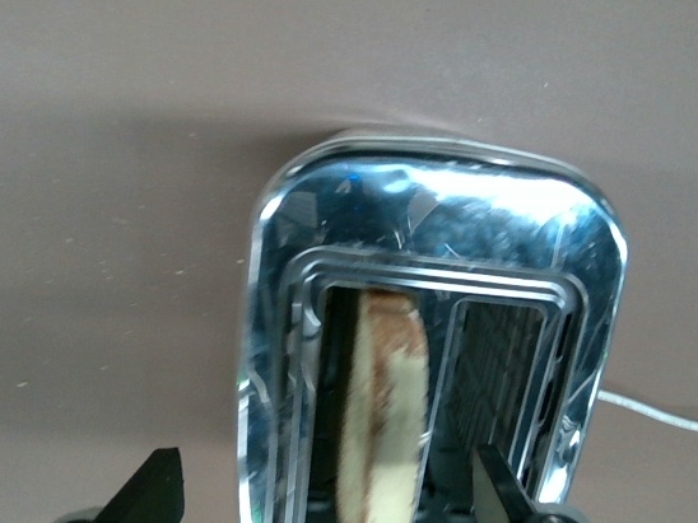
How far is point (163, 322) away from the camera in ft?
1.309

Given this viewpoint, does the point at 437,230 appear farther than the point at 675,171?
No

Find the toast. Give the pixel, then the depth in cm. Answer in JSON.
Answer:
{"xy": [384, 426], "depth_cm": 17.5}

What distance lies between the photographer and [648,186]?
35.5cm

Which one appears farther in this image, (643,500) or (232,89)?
(643,500)

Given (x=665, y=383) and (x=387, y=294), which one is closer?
(x=387, y=294)

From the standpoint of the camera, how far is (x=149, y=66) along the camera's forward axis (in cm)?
34.5

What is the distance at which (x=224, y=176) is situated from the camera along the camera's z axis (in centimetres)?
36.5

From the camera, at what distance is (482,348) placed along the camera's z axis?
0.842 feet

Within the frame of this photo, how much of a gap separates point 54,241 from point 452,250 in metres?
0.332

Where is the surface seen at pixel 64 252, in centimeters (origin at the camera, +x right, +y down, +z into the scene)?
(-22.1, -0.7, 38.5)

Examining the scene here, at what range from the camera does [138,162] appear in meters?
0.364

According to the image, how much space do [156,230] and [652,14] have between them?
0.380 m

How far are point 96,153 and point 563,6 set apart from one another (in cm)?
34.0

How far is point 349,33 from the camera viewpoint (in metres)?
0.335

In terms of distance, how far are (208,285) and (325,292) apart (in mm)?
221

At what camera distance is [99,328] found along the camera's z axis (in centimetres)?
40.3

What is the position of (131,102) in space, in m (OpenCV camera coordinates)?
(-0.153, -0.112, 0.352)
